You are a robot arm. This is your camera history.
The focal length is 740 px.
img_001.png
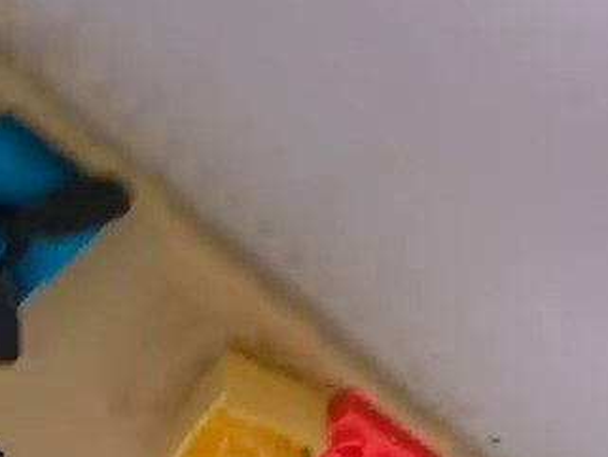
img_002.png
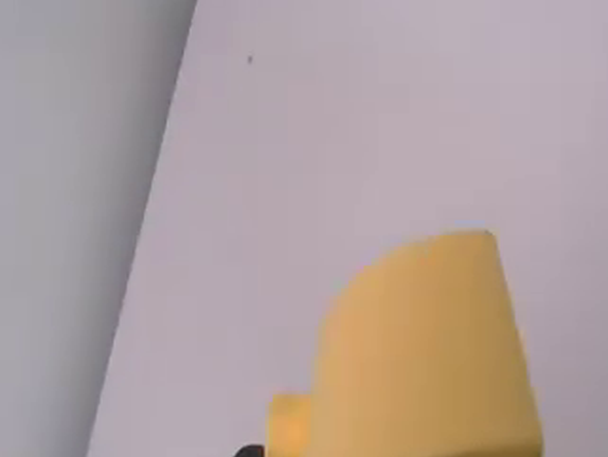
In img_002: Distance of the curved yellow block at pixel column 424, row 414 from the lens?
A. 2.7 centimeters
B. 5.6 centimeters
B. 5.6 centimeters
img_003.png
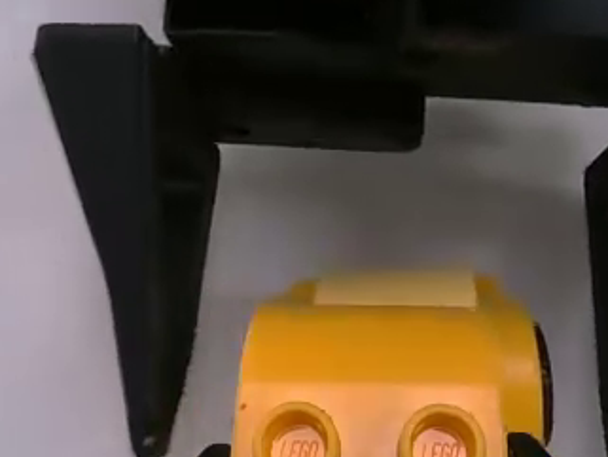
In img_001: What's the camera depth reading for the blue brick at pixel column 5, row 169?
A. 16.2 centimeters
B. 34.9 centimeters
A. 16.2 centimeters
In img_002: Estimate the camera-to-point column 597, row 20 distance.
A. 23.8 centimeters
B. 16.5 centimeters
A. 23.8 centimeters
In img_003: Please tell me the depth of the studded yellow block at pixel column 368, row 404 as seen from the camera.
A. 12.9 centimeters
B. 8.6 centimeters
B. 8.6 centimeters
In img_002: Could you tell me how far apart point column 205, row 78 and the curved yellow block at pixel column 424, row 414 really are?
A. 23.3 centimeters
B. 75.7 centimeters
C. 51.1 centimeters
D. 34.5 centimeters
D. 34.5 centimeters
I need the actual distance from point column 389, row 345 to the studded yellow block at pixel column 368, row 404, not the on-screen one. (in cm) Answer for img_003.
0.8 centimeters
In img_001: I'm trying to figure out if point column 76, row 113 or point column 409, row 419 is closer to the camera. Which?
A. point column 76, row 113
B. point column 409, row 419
A. point column 76, row 113
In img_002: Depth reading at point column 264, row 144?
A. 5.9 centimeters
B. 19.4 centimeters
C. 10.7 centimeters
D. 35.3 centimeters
D. 35.3 centimeters
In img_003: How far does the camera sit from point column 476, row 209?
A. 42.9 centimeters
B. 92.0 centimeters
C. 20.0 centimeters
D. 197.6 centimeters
C. 20.0 centimeters
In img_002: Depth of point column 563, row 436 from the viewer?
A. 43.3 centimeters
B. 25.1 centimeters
B. 25.1 centimeters
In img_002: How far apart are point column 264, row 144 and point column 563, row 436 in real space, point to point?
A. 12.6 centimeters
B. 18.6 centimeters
B. 18.6 centimeters
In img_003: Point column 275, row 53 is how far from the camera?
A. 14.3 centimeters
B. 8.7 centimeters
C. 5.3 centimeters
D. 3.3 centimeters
A. 14.3 centimeters
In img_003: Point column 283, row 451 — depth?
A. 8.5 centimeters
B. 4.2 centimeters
A. 8.5 centimeters
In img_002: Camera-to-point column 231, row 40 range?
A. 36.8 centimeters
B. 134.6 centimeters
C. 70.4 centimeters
A. 36.8 centimeters
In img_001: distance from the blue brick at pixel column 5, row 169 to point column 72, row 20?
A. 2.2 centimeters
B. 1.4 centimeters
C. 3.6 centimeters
C. 3.6 centimeters
